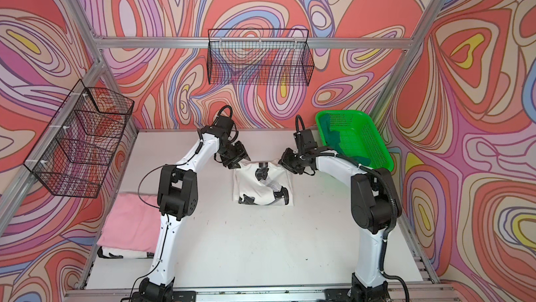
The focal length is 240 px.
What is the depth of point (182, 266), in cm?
88.9
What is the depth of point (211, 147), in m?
0.74
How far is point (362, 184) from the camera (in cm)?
55.5
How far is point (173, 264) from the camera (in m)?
0.68
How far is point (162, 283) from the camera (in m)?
0.64
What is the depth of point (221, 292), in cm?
77.8
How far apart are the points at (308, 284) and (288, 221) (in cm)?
22.0
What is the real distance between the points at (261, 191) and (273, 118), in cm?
45.0
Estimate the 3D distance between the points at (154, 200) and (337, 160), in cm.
50.8
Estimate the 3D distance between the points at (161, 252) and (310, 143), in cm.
56.4
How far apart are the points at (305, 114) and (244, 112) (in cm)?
30.0
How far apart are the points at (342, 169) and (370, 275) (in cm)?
28.2
